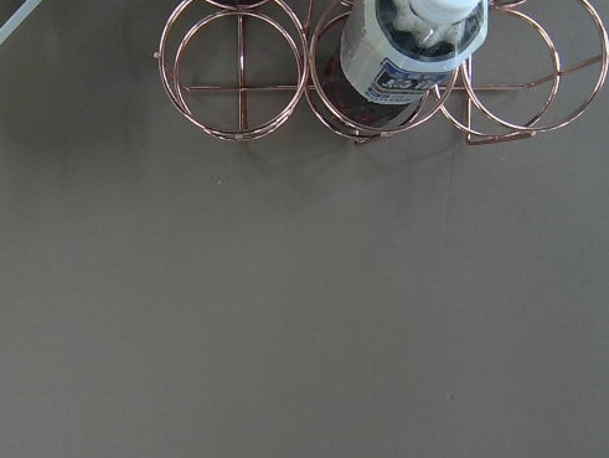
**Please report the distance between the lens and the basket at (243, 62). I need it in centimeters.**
44.5

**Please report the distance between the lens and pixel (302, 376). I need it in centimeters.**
47.1

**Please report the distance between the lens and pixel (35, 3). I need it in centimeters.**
42.8

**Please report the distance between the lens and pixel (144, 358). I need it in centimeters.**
46.2

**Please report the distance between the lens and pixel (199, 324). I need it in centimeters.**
46.2

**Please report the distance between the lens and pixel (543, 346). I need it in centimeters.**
48.2

